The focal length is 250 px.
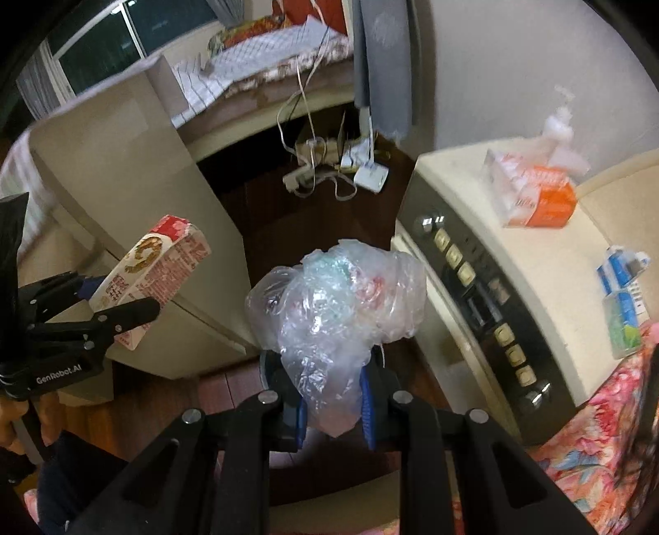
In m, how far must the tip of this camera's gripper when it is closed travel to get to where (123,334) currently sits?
0.148

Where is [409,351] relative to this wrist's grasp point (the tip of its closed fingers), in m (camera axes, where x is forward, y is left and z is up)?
(0.527, -0.212, -0.152)

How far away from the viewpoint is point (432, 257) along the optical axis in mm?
396

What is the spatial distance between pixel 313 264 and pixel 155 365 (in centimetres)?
64.3

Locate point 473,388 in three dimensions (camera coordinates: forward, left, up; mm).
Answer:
(356, -243, -180)

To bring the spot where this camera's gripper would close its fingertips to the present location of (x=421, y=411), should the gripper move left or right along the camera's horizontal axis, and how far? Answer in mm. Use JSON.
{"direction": "right", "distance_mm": 27}

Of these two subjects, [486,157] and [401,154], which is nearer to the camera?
[486,157]

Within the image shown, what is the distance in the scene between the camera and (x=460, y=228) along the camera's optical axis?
1.042 feet

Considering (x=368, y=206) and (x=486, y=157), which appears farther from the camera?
(x=368, y=206)

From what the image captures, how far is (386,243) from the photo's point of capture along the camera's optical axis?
0.835 meters

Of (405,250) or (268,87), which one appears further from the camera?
(268,87)

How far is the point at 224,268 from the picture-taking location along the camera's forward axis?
648mm

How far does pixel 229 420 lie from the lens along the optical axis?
7.0cm

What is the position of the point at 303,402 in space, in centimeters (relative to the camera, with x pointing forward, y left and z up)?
(8.1, 1.0, -4.2)

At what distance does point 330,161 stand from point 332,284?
1.107m

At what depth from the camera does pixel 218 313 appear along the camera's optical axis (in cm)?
50.5

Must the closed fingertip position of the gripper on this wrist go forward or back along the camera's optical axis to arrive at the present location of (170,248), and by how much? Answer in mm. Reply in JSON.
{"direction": "forward", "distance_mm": 28}

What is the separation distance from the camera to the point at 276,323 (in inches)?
4.36

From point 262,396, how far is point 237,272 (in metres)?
0.722

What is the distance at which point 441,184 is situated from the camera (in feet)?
1.064

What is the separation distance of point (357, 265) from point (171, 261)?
14.2cm

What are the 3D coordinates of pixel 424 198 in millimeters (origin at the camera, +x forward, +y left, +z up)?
(370, -149, 135)

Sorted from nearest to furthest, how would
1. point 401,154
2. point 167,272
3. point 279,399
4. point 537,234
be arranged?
point 279,399 → point 167,272 → point 537,234 → point 401,154

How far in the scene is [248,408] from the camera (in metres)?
0.071

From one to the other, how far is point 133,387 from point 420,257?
3.558 feet

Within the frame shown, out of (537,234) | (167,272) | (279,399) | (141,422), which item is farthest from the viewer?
(141,422)

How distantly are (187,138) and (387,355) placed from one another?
105.0cm
